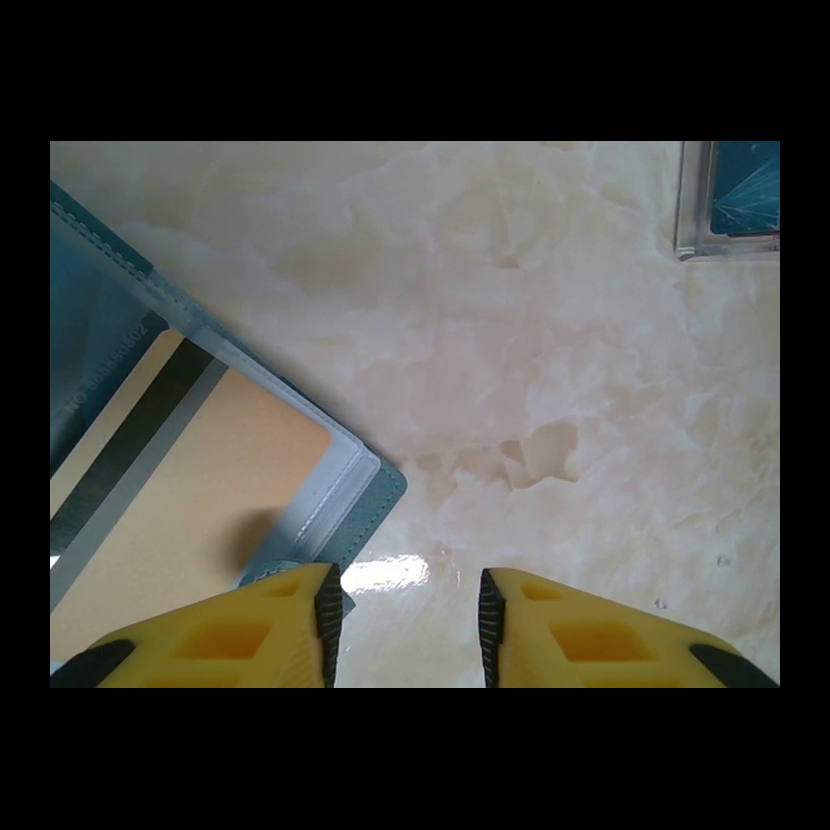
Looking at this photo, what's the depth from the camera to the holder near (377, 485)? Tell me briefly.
Roughly 6.5 inches from the viewpoint.

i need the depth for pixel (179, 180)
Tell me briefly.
Roughly 5.0 inches.

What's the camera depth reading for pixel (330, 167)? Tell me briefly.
It's 5.7 inches away.

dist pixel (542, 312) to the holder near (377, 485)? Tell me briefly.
~3.5 inches

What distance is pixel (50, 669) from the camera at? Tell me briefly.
Approximately 5.0 inches.

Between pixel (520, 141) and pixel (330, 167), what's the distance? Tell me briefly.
The distance is about 2.7 inches.

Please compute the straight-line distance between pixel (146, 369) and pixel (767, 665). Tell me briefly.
They're about 16.2 inches apart.

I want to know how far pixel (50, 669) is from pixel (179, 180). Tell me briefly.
5.1 inches or so.

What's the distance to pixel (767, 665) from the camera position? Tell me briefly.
Maybe 13.5 inches.

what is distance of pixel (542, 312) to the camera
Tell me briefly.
That's 7.6 inches.

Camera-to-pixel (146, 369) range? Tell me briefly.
It's roughly 4.7 inches from the lens.

